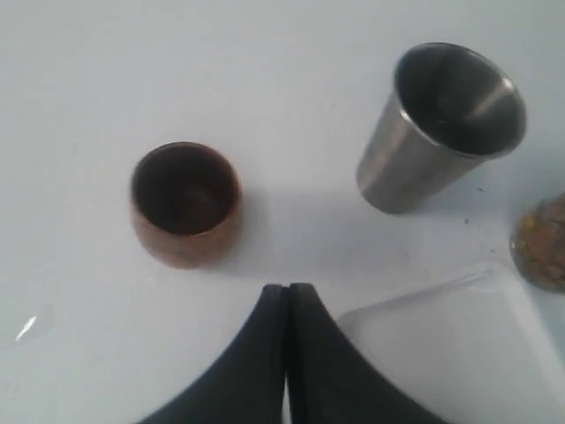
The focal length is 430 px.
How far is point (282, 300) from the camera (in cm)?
10.3
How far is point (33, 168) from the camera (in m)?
0.35
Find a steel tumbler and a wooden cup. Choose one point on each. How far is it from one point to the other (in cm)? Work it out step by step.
Steel tumbler: pixel (454, 115), depth ≈ 33.1 cm
Wooden cup: pixel (185, 185), depth ≈ 33.5 cm
Difference across the image ≈ 21.1 cm
Depth difference = 33.5 − 33.1 = 0.4 cm
Straight-line distance = √(difference across the image² + depth difference²) = √(21.1² + 0.4²) = 21.1 cm
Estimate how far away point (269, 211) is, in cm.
36.8
